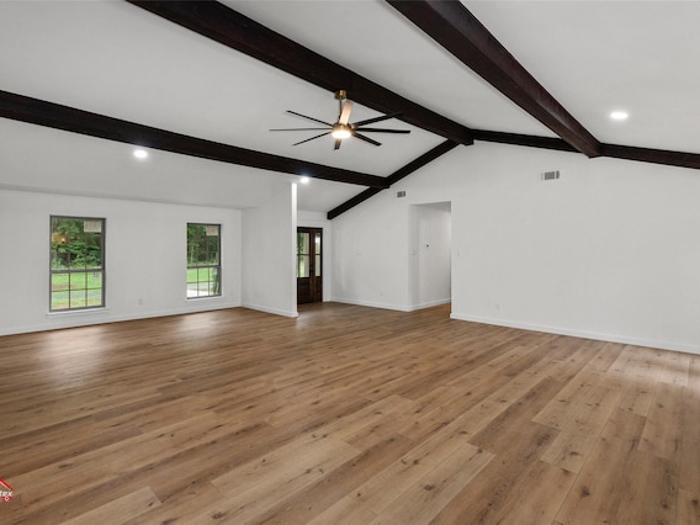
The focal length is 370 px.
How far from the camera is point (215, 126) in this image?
507 cm

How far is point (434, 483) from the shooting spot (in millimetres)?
2178

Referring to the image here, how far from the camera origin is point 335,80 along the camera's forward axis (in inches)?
155

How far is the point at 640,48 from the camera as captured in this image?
265 centimetres

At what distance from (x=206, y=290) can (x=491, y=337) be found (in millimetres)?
6170

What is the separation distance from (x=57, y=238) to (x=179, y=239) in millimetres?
2071

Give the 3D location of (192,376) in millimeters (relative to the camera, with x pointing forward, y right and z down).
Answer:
(3983, -1712, 1241)

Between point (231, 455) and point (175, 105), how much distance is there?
3.97 meters

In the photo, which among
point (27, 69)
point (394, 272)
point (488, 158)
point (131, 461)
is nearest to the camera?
point (131, 461)

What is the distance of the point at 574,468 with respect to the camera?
2361 millimetres

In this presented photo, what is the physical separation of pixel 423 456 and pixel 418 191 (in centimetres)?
628

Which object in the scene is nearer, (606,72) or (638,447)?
(638,447)

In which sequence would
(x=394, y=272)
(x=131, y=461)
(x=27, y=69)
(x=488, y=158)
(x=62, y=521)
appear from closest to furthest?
(x=62, y=521) → (x=131, y=461) → (x=27, y=69) → (x=488, y=158) → (x=394, y=272)

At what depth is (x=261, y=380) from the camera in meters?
3.88

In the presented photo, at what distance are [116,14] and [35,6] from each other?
21.8 inches

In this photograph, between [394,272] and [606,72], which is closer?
[606,72]

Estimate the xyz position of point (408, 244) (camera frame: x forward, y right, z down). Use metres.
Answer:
(8.23, 1.29, -0.39)

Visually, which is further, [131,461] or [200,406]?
[200,406]

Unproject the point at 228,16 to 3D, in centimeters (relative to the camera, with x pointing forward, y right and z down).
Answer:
(297, -98, -199)

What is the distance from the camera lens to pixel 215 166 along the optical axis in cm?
645

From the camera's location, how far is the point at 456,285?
7.32m

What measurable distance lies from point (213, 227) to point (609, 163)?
25.2ft

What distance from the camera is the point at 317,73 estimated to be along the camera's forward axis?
3.74 meters
